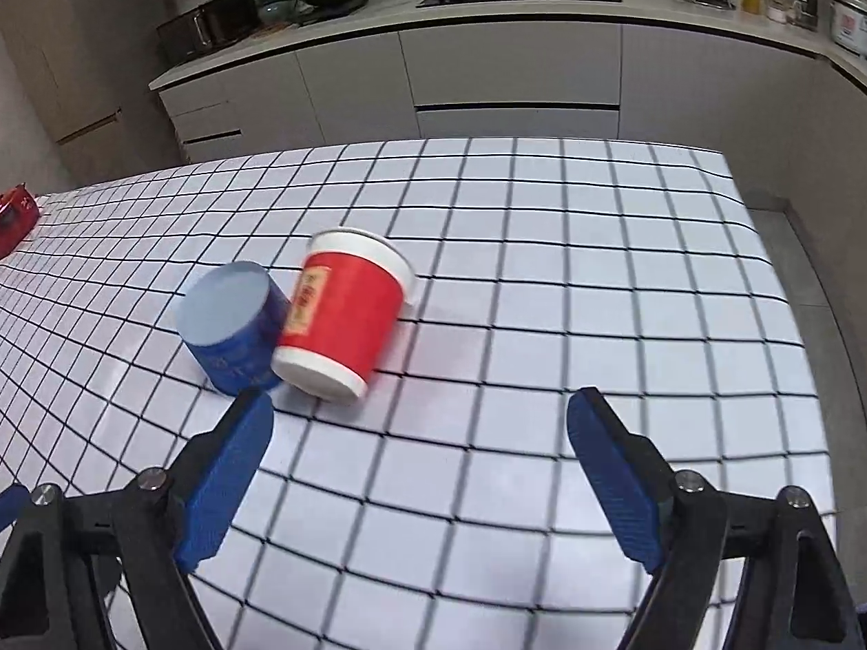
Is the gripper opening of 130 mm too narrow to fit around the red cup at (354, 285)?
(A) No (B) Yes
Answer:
A
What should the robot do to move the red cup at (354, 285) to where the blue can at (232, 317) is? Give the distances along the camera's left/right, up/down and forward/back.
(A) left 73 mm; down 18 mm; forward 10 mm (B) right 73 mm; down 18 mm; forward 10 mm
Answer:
A
